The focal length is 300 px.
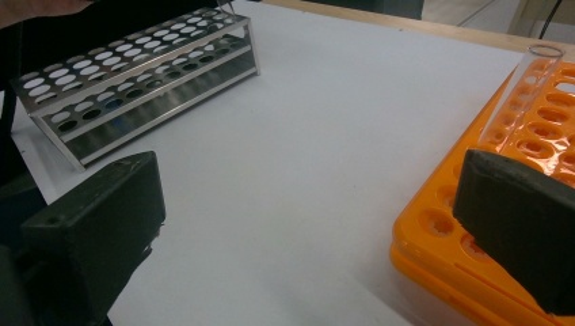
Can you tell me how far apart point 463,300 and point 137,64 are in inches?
12.72

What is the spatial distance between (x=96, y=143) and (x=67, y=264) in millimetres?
289

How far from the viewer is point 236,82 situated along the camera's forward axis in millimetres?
388

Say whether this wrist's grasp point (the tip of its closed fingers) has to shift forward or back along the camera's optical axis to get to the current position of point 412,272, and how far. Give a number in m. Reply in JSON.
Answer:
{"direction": "forward", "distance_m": 0.052}

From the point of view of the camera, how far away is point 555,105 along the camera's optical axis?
21.1 cm

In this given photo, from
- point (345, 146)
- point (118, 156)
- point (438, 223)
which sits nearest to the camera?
point (438, 223)

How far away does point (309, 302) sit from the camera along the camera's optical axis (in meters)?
0.181

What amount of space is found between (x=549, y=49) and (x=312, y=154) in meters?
0.175

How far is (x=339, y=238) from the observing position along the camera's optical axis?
210 mm

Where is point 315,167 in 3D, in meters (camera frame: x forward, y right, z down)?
(0.262, 0.026, 0.003)

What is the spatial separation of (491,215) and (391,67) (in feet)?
1.113

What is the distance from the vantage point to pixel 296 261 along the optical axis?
20.1 centimetres

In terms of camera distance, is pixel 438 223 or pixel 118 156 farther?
pixel 118 156

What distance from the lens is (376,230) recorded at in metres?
0.211

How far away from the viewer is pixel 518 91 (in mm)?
157

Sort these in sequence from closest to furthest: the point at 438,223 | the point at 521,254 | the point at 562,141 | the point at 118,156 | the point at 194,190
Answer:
the point at 521,254 → the point at 438,223 → the point at 562,141 → the point at 194,190 → the point at 118,156

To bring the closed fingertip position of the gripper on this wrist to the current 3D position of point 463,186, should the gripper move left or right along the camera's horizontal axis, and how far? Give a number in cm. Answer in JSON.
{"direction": "right", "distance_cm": 4.0}

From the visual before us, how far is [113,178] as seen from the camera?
6.9cm

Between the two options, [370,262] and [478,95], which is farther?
[478,95]

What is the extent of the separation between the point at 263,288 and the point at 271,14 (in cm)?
52.4

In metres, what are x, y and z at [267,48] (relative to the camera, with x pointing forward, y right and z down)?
(0.454, -0.029, -0.178)

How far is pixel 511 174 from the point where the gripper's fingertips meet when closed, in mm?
62

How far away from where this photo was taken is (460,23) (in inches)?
80.98

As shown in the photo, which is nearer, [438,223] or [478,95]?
[438,223]

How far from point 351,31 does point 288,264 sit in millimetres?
396

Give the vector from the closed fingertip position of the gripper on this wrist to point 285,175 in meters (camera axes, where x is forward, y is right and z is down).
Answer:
(0.147, -0.010, 0.002)

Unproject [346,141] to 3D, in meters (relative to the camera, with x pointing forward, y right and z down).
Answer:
(0.282, 0.058, -0.021)
